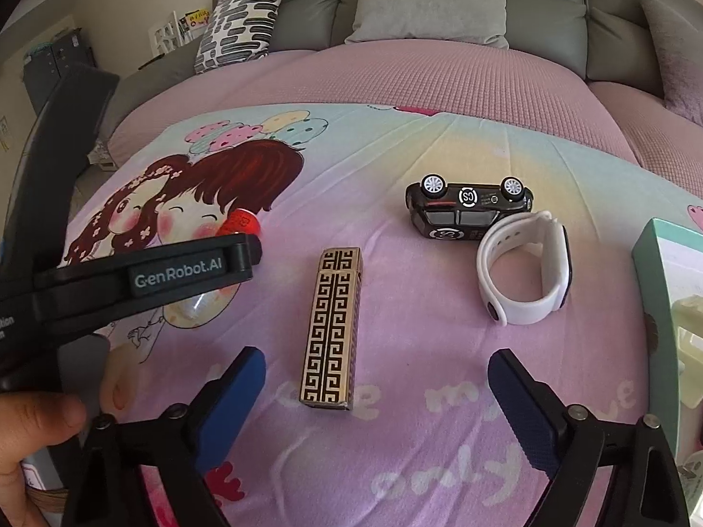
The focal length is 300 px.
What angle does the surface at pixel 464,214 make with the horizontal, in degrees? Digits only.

51

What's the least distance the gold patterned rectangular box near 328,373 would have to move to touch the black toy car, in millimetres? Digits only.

33

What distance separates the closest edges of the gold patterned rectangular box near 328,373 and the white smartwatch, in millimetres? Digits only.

56

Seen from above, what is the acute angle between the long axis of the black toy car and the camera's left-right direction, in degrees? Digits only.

9

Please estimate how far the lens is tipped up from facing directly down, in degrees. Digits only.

38

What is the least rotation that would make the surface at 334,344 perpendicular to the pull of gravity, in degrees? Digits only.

2

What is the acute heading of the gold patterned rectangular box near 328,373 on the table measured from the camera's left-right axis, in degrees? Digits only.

85

